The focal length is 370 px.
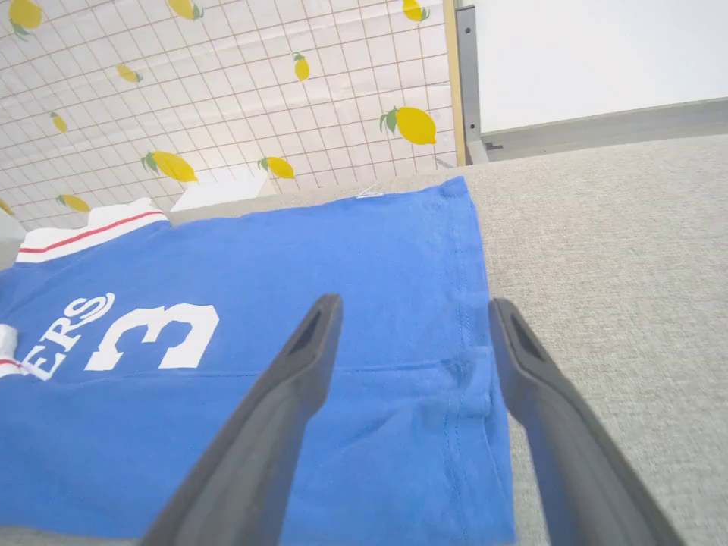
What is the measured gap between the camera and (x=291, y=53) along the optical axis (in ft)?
2.17

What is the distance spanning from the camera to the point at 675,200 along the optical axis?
24.2 cm

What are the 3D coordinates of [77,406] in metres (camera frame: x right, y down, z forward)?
(-0.160, 0.074, 0.219)

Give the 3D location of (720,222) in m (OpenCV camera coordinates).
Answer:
(0.232, -0.033, 0.218)

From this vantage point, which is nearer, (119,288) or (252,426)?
(252,426)

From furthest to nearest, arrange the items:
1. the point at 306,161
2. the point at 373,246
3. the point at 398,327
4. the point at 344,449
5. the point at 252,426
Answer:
the point at 306,161 > the point at 373,246 > the point at 398,327 > the point at 344,449 > the point at 252,426

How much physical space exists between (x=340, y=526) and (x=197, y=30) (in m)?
0.78

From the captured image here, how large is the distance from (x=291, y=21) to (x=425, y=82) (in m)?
0.24

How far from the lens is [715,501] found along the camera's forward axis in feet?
0.41

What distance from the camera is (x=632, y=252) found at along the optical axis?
0.22 metres

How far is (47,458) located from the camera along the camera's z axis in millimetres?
198

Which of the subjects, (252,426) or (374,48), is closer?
(252,426)

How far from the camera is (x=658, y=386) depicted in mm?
158

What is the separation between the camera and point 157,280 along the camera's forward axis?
29.3 cm

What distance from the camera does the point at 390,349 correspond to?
7.98 inches

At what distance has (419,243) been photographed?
0.26 metres

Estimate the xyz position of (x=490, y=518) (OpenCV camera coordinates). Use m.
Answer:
(0.047, 0.091, 0.134)

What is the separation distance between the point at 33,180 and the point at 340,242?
3.370 feet

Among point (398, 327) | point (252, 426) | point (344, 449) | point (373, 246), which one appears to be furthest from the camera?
point (373, 246)

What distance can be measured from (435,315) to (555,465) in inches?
5.88

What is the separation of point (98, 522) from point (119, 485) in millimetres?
16

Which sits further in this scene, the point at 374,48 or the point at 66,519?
the point at 374,48

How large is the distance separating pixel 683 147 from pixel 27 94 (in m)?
1.09
